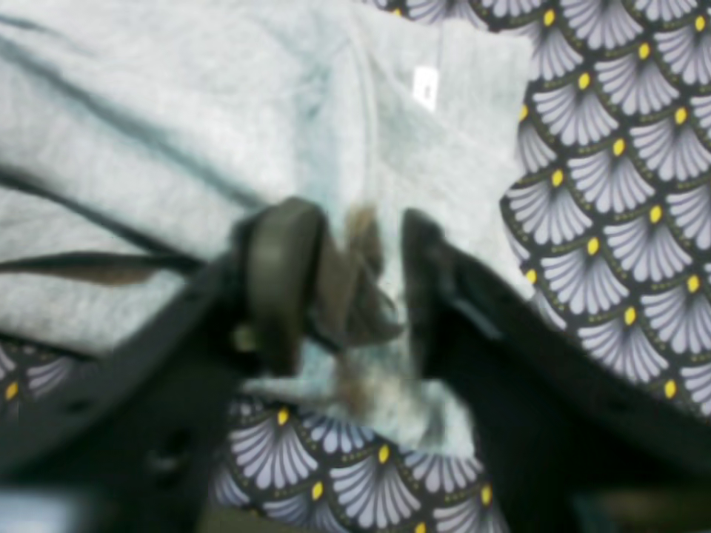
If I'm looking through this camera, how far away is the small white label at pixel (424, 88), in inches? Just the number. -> 5.4
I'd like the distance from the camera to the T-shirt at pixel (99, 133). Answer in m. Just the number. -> 0.131
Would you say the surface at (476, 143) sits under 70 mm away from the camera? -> no
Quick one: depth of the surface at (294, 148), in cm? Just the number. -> 13.0
